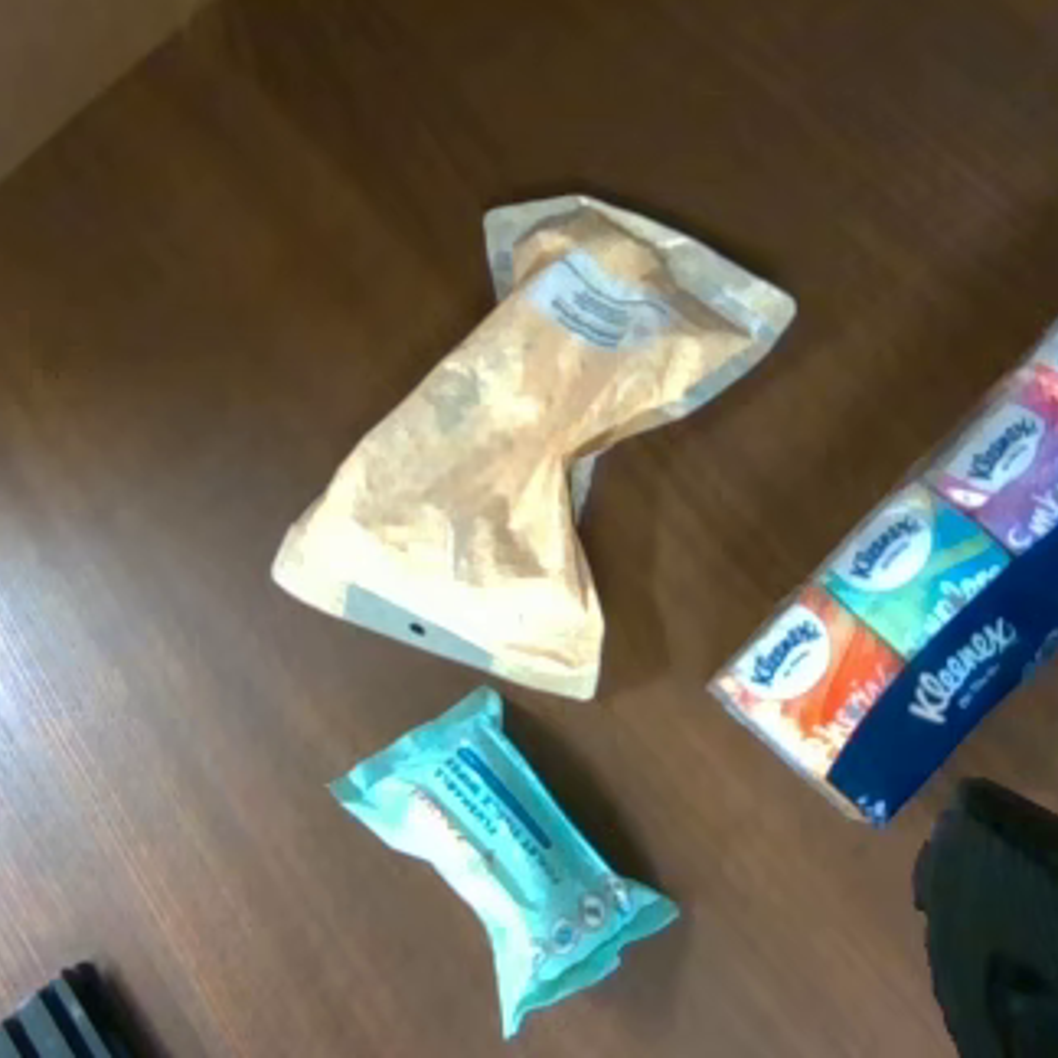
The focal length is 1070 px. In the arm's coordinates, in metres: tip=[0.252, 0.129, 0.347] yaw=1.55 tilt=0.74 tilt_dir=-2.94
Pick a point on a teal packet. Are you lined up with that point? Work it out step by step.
Teal packet: at (448, 795)
Where the gripper would land if lowered vertically: (584, 778)
Error right in the picture ≈ -0.050 m
Error up in the picture ≈ -0.005 m
Picture right, in the arm's axes = (cos(yaw), sin(yaw)) = (cos(1.55), sin(1.55)) = (0.021, 1.000)
Picture up, in the arm's axes = (-sin(yaw), cos(yaw)) = (-1.000, 0.021)
Move = error right · picture right + error up · picture up = -0.050 · (0.021, 1.000) + (-0.005) · (-1.000, 0.021) = (0.004, -0.050) m
Target = tip + move = (0.252, 0.129) + (0.004, -0.050) = (0.256, 0.079) m
Distance to move = √(0.004² + (-0.050)²) = 0.050 m
Lined up (within 0.02 m)? 0.050 ≥ 0.02, so no
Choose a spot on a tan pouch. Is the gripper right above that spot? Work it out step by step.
Tan pouch: at (432, 550)
Where the gripper would land if lowered vertically: (584, 778)
Error right in the picture ≈ -0.059 m
Error up in the picture ≈ 0.093 m
Picture right, in the arm's axes = (cos(yaw), sin(yaw)) = (cos(1.55), sin(1.55)) = (0.021, 1.000)
Picture up, in the arm's axes = (-sin(yaw), cos(yaw)) = (-1.000, 0.021)
Move = error right · picture right + error up · picture up = -0.059 · (0.021, 1.000) + 0.093 · (-1.000, 0.021) = (-0.094, -0.057) m
Target = tip + move = (0.252, 0.129) + (-0.094, -0.057) = (0.158, 0.072) m
Distance to move = √((-0.094)² + (-0.057)²) = 0.110 m
Lined up (within 0.02 m)? 0.110 ≥ 0.02, so no
